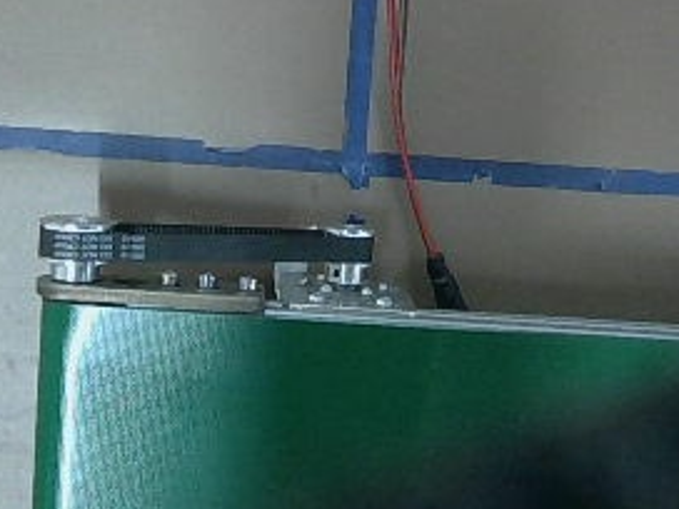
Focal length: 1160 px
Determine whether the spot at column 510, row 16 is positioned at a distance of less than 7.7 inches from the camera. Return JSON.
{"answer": false}

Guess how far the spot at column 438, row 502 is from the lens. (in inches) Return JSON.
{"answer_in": 5.1}

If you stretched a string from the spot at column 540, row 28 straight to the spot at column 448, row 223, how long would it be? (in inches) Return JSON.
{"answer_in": 3.4}

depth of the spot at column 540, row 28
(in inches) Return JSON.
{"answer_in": 18.6}

